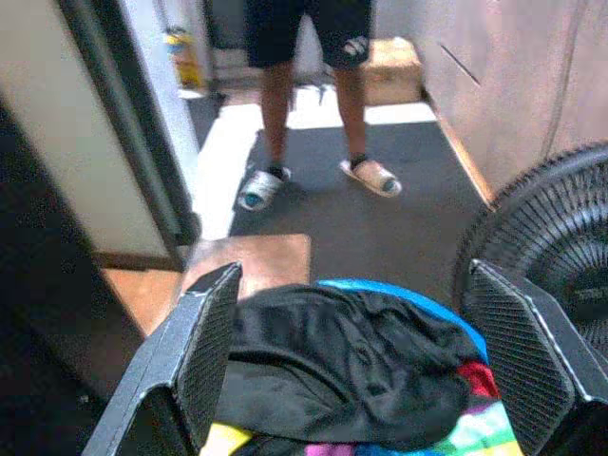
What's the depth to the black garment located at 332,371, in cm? 30.5
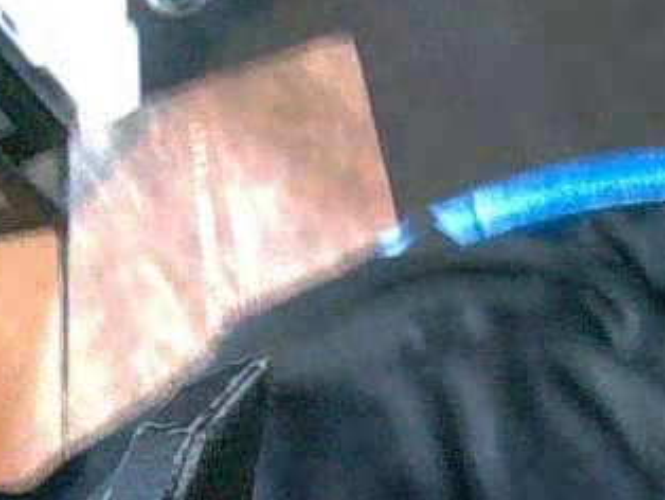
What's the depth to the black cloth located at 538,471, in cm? 17.3
